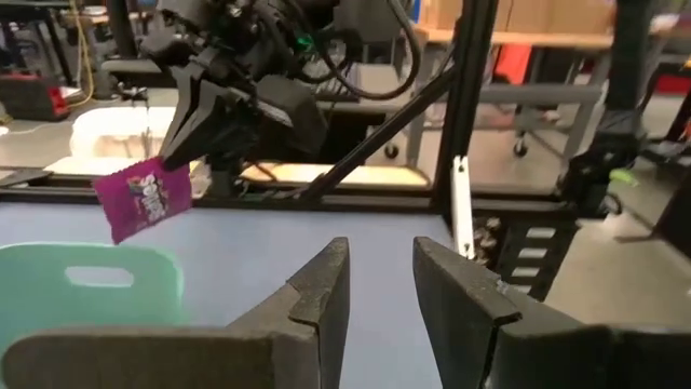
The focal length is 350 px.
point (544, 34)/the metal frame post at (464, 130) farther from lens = point (544, 34)
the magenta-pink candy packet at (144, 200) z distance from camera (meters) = 0.28
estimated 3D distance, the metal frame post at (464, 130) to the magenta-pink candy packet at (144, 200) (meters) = 0.43
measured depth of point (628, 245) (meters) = 1.96
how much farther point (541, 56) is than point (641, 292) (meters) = 1.08
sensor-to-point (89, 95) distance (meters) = 3.83
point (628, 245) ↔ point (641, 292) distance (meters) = 0.42
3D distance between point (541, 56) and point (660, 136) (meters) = 1.25
